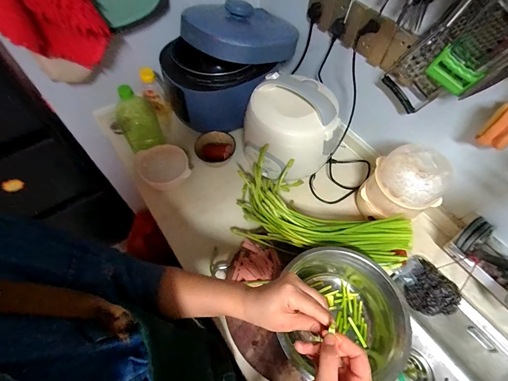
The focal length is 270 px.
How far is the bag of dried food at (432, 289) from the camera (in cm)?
62.9
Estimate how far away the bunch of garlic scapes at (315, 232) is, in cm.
65.2
